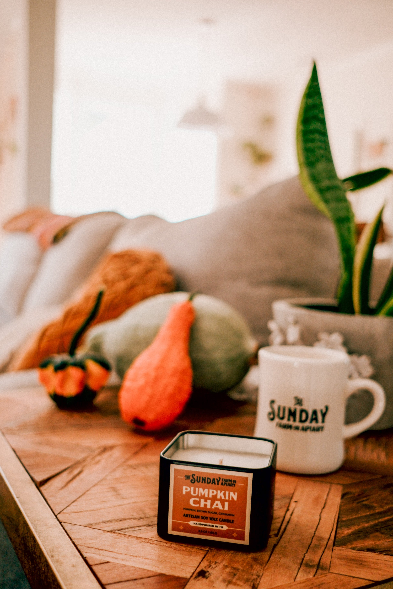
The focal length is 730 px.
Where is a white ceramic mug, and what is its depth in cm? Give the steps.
Location: (309, 406)
Opposite edges: (296, 346), (322, 473)
Size in the image = √((322 - 296)² + (473 - 346)²) = 130 px
True size ≈ 10.7 cm
Depth = focal length · true size / size in the image = 730 · 10.7 / 130 = 60.1 cm
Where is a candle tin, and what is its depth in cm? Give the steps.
Location: (217, 490)
Opposite edges: (159, 490), (273, 490)
Size in the image = 273 - 159 = 114 px
True size ≈ 7.9 cm
Depth = focal length · true size / size in the image = 730 · 7.9 / 114 = 50.6 cm
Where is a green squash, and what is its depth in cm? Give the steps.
Location: (205, 339)
Opposite edges: (91, 328), (255, 347)
Size in the image = √((255 - 91)² + (347 - 328)²) = 165 px
True size ≈ 17.0 cm
Depth = focal length · true size / size in the image = 730 · 17.0 / 165 = 75.2 cm
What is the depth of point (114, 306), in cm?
92.6
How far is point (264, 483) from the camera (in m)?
0.496
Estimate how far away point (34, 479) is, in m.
0.571
